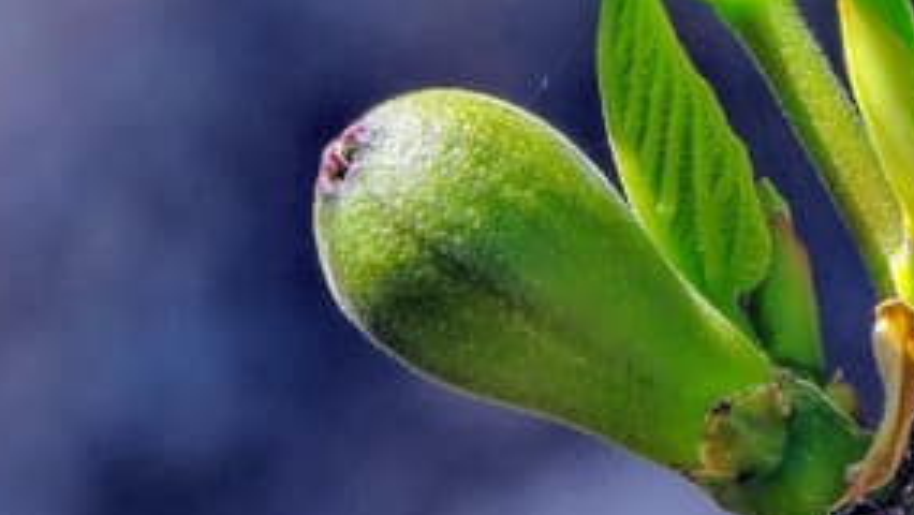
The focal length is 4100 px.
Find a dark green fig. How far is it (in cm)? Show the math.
Position in the image: (522, 275)
Edge pixels: (333, 143), (719, 407)
Apparent size = √((719 − 333)² + (407 − 143)²) = 468 px
Real size ≈ 3.0 cm
Distance = focal length × real size / apparent size = 4100 × 3.0 / 468 = 26.3 cm
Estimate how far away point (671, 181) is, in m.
0.27
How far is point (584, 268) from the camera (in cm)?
26.1
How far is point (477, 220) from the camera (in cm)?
25.9
